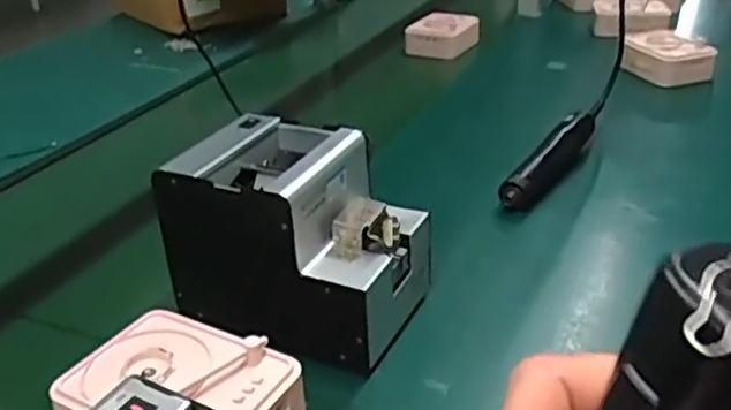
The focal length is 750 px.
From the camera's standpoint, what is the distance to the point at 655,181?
2.752 ft

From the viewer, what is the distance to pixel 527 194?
30.64 inches

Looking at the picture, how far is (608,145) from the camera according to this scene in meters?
0.887

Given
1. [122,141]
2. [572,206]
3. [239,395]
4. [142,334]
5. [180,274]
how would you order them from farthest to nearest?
[122,141]
[572,206]
[180,274]
[142,334]
[239,395]

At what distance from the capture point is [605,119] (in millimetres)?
929

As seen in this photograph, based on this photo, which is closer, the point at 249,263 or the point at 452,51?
the point at 249,263

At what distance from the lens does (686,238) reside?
0.770m

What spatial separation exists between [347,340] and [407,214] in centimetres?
11.7

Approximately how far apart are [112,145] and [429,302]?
21.66 inches

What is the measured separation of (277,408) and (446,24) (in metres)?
0.952

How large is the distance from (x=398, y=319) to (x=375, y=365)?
4.3 cm

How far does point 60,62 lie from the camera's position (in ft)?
4.270

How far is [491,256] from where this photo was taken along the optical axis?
75.9 cm

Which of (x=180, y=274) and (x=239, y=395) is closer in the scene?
(x=239, y=395)

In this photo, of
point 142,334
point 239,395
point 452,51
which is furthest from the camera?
point 452,51

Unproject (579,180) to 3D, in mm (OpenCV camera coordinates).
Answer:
(242, -28, 846)

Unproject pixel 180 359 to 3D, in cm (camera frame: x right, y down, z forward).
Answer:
(-11.3, 9.4, 45.6)

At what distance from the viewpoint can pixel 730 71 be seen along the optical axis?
1.243m

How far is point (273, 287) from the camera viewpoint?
1.889 ft

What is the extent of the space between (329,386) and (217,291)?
12.1 centimetres

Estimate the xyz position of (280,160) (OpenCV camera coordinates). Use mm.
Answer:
(-75, -39, 663)

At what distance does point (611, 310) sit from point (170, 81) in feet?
2.657

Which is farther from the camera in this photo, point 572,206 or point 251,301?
point 572,206
